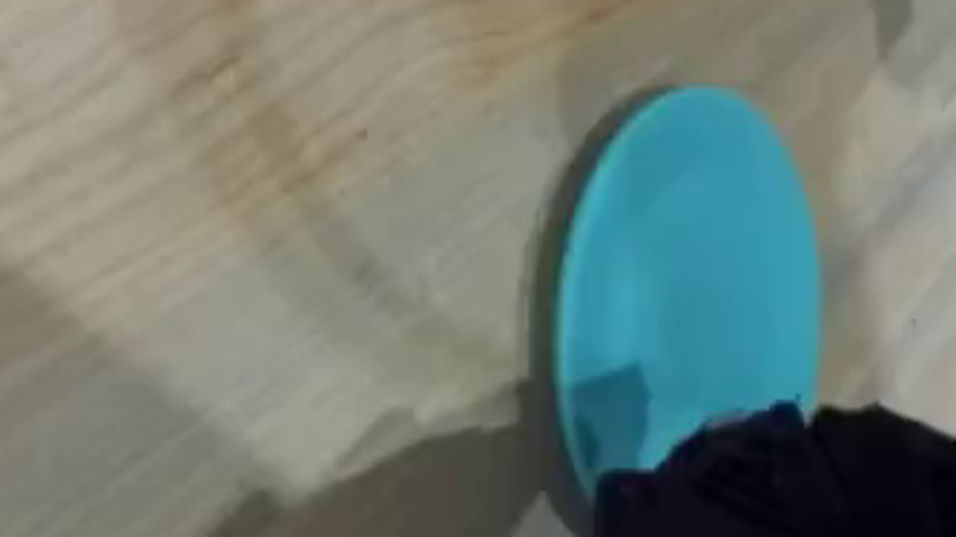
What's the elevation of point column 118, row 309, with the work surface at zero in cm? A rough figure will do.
0 cm.
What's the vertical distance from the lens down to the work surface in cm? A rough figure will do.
14 cm.
